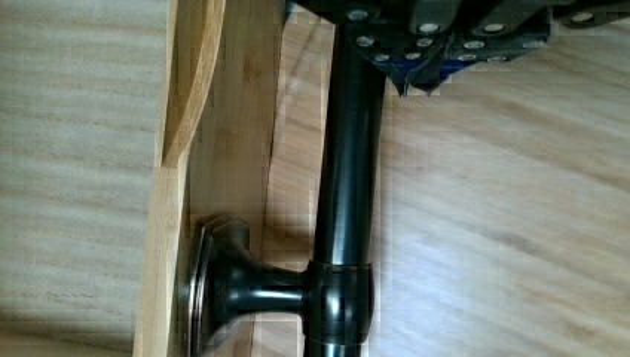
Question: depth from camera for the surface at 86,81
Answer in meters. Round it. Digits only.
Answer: 0.26

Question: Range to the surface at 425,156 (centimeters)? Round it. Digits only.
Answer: 23

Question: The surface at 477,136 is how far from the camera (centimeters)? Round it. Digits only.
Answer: 22

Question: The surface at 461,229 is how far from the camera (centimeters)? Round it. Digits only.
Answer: 22

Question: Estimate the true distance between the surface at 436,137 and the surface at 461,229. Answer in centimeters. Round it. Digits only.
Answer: 5

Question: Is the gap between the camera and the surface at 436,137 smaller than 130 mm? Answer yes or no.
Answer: no

